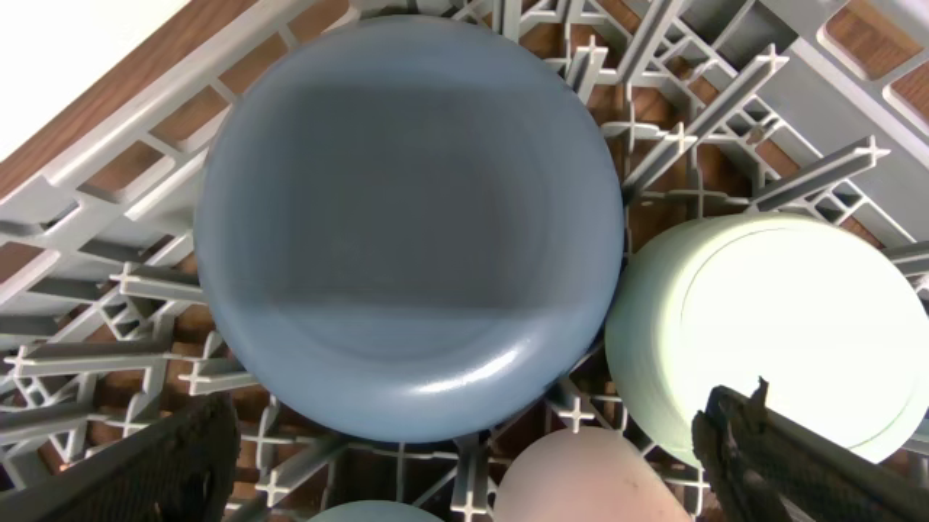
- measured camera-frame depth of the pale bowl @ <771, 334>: 17.3 cm
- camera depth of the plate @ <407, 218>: 18.0 cm
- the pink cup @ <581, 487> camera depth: 17.7 cm
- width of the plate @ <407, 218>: 17.3 cm
